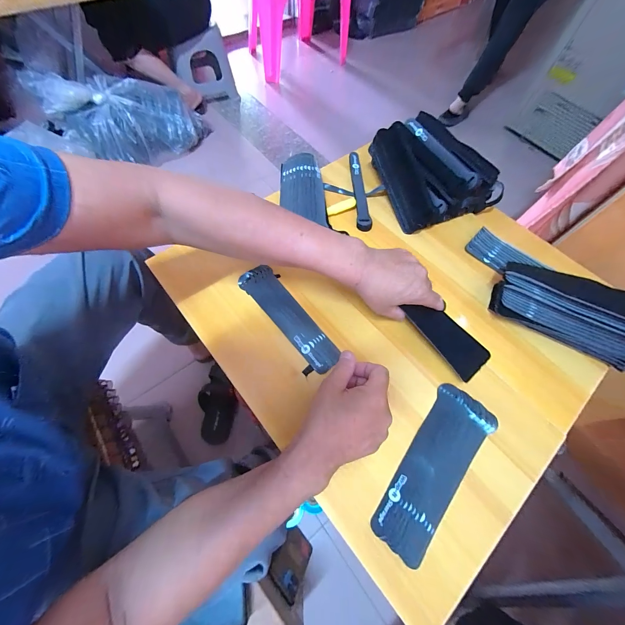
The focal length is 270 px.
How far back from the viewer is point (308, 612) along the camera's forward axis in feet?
2.413

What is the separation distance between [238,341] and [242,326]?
0.079ft

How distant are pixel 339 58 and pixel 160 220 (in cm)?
221.8

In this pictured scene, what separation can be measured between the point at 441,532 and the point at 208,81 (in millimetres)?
2005

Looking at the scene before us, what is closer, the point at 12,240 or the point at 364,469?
the point at 12,240

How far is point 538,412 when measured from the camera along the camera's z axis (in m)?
0.366

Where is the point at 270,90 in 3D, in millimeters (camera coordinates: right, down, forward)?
(-263, -1399, 1683)

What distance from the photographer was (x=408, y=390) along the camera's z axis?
381 millimetres

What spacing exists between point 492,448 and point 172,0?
1853 millimetres

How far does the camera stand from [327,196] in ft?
1.744

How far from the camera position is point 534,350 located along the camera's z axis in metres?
0.404

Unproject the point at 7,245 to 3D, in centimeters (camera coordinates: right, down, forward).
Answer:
(-23.1, -5.1, 20.3)

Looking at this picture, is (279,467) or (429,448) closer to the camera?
(279,467)

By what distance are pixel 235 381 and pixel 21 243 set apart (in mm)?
254

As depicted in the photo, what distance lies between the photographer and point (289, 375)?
379 mm

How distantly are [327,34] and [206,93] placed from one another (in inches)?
47.91

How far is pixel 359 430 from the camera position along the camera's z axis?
26.3 cm

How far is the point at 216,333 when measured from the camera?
398 mm

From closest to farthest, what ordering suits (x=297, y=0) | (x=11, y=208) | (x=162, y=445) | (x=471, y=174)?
(x=11, y=208) < (x=471, y=174) < (x=162, y=445) < (x=297, y=0)

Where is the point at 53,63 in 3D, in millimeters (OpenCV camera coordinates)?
(-1348, -1294, 1390)

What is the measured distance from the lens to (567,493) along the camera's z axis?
2.063 feet

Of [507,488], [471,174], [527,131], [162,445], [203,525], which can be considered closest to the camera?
[203,525]

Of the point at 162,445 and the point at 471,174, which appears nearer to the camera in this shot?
the point at 471,174
